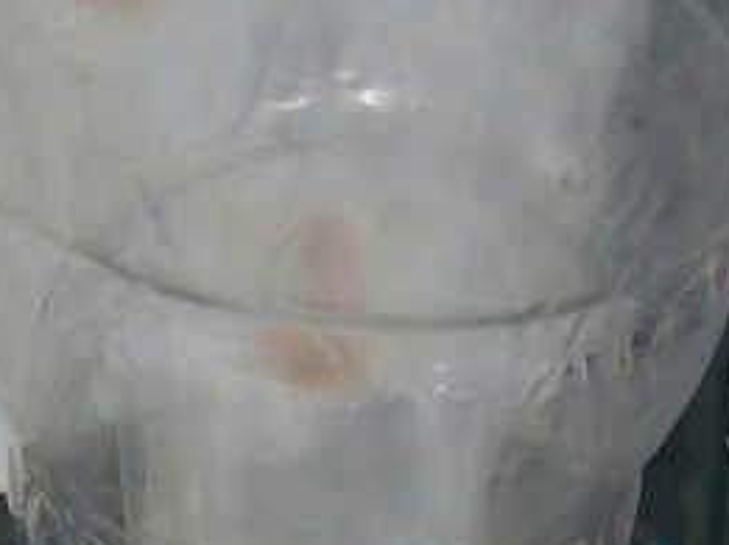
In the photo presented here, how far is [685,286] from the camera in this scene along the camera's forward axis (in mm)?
68

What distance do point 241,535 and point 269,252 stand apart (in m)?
0.02

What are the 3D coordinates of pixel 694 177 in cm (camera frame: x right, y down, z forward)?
(1.9, -0.5, 6.3)

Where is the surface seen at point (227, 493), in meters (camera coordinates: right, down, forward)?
(-0.009, 0.014, 0.067)

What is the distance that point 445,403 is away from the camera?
0.06 m

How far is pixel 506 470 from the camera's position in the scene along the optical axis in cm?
6.8

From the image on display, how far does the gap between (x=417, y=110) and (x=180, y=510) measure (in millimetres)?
31

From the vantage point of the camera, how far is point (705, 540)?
408mm

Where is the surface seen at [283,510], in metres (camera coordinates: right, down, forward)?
(-0.005, 0.015, 0.067)

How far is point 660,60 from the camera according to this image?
5.7 centimetres

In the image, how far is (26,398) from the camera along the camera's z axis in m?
0.07

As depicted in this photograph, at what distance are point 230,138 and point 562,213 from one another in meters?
0.02

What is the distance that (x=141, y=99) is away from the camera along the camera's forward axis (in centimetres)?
5.5

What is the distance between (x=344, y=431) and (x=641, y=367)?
2.0cm

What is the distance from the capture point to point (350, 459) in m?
0.07

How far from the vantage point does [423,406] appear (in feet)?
0.21
